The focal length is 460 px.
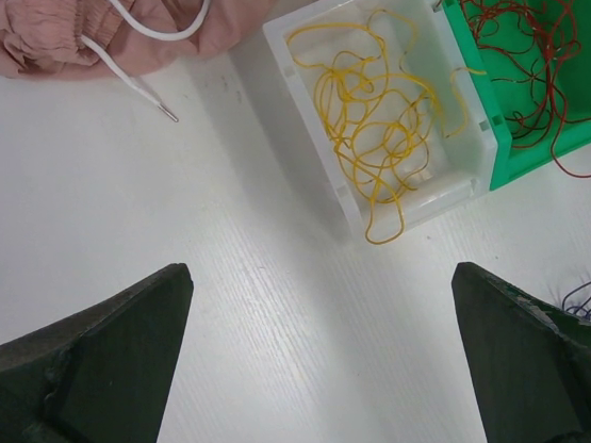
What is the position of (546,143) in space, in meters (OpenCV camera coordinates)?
(0.201, -0.063, 0.352)

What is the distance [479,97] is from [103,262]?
12.74 inches

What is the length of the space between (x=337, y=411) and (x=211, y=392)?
11.3cm

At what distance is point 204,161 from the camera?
389mm

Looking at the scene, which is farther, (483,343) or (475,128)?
(475,128)

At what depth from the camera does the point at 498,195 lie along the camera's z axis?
0.401 metres

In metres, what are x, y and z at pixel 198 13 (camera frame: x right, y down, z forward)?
(-0.074, -0.160, 0.355)

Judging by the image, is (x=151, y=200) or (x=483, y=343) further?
(x=151, y=200)

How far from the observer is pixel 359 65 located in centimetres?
37.7

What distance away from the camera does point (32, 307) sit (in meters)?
0.396

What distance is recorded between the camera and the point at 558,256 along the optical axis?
1.341 ft

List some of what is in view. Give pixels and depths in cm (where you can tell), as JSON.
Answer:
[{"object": "pink cloth", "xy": [29, 7], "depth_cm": 30.3}, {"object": "red-brown cables", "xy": [527, 49]}, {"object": "yellow cables", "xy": [375, 115]}, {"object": "white bin", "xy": [422, 197], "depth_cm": 35.7}]

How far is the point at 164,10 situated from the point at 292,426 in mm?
360

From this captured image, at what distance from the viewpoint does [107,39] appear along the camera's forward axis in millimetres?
352

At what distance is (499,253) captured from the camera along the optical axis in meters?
0.407

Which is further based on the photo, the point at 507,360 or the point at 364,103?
the point at 364,103

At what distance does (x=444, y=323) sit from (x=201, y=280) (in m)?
0.219

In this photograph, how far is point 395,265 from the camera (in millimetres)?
405
